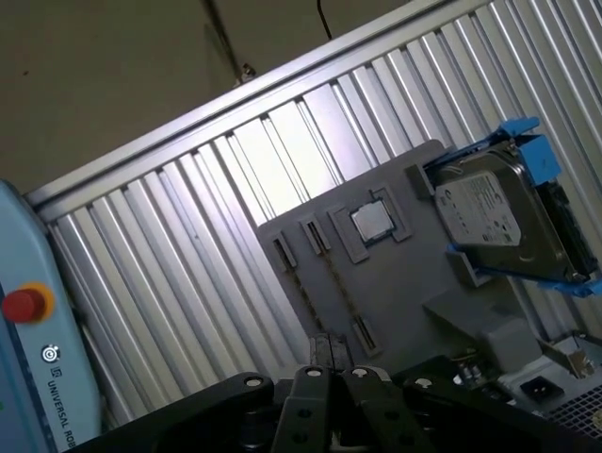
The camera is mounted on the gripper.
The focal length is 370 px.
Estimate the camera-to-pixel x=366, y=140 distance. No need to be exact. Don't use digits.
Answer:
thirty-eight centimetres
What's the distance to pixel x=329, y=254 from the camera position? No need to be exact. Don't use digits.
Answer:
thirty-seven centimetres
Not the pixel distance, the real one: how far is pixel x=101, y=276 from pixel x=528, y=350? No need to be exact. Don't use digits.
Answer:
thirty-eight centimetres
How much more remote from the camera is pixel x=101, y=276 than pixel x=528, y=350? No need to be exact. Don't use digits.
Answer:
fourteen centimetres
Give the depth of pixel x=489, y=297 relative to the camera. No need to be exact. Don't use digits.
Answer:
thirty-seven centimetres
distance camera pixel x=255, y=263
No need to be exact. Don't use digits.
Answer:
thirty-eight centimetres
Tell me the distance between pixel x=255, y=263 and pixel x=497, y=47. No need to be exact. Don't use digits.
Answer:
thirty-three centimetres
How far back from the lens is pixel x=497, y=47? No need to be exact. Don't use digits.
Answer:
thirty-eight centimetres
